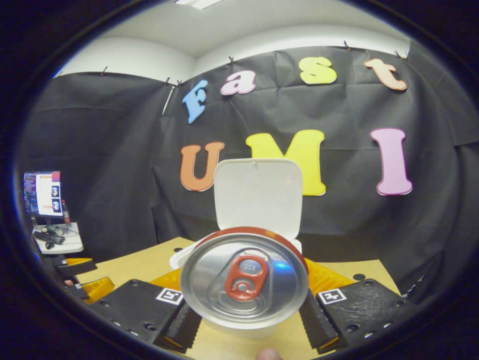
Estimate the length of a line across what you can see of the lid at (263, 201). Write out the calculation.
True size ≈ 18.6 cm
Opposite edges: (214, 201), (302, 201)
Size in pixels = 302 − 214 = 88 px
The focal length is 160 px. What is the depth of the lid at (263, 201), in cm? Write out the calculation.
Depth = focal length × true size ÷ size in pixels = 160 × 18.6 ÷ 88 = 33.8 cm
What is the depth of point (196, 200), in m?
0.86
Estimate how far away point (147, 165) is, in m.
0.99
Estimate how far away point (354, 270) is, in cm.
48.7
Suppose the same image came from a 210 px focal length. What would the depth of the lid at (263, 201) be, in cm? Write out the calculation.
Depth = focal length × true size ÷ size in pixels = 210 × 18.6 ÷ 88 = 44.4 cm
